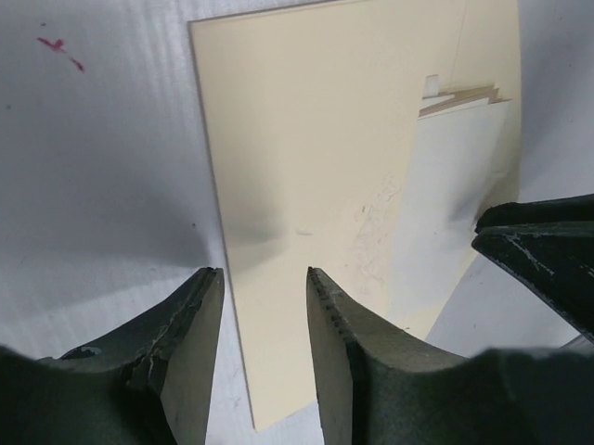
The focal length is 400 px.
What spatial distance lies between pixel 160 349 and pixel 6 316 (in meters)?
0.082

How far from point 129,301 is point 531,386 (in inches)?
5.36

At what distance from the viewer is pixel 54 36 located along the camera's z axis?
0.302ft

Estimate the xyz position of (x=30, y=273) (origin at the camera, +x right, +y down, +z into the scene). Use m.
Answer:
(-0.082, 0.016, 0.117)

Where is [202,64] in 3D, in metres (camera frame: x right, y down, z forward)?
(-0.027, -0.046, 0.115)

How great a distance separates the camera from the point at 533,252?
0.202 meters

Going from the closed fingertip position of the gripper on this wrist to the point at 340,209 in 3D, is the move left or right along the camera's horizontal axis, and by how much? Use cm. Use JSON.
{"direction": "right", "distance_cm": 3.1}

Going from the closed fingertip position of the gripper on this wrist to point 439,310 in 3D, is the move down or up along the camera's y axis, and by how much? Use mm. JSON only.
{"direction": "down", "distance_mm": 41}

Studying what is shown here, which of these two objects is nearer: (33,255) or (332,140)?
(33,255)

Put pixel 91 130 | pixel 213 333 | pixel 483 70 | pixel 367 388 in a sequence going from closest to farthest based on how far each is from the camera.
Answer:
pixel 367 388 < pixel 91 130 < pixel 213 333 < pixel 483 70

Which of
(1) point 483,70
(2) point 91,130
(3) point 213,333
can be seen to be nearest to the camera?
(2) point 91,130

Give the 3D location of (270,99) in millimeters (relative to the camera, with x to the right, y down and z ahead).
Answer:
(-9, -40, 133)

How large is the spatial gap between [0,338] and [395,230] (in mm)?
172

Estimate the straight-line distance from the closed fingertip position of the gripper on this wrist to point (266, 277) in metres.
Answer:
0.026

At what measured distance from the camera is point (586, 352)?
0.035 m

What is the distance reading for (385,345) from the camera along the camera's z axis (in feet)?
0.257

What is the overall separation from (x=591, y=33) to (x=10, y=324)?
0.945 feet

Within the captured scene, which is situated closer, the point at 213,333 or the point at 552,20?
the point at 213,333

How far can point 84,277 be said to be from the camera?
12.8 centimetres

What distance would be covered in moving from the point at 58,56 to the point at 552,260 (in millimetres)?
216

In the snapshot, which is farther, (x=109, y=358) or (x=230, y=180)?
(x=230, y=180)

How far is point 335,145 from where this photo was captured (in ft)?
0.517

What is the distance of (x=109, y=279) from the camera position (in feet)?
0.437

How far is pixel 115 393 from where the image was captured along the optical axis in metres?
0.047

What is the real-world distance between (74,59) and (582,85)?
0.844 ft

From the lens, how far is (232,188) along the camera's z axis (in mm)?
142

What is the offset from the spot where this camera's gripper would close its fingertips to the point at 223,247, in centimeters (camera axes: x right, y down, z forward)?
(-1.6, -1.0, 0.5)
